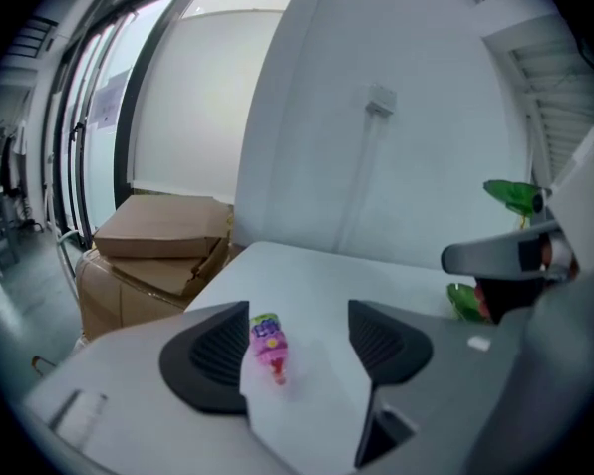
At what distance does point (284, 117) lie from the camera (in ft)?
1.11

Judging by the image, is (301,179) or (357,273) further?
(301,179)

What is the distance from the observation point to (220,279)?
0.25 metres

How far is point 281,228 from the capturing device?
0.47 m

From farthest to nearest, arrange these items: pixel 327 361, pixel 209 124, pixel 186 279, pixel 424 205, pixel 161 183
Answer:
pixel 161 183
pixel 209 124
pixel 424 205
pixel 186 279
pixel 327 361

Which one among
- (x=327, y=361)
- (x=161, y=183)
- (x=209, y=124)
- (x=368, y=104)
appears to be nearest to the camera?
(x=327, y=361)

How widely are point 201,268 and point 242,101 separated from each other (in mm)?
752

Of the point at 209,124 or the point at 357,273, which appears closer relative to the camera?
the point at 357,273

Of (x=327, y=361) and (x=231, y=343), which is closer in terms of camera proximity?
(x=231, y=343)

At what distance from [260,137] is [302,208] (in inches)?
9.16

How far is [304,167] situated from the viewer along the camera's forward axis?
0.40 m

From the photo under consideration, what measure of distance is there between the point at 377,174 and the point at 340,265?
310mm

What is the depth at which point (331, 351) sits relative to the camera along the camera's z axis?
0.553ft

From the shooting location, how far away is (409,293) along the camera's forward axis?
0.30m

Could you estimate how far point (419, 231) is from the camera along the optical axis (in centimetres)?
50.1

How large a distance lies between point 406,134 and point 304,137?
34.8 cm

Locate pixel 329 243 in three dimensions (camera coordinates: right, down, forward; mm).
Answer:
(110, 21, 501)

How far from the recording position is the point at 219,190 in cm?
69.7

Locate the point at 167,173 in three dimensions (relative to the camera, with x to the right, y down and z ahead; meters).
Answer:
(-0.717, -0.344, 0.640)

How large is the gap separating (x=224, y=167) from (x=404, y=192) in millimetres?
782

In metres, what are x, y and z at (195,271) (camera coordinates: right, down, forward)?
(-0.191, 0.066, 0.251)

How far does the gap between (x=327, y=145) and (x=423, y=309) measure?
1.561 ft

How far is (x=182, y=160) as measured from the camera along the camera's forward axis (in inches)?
24.43
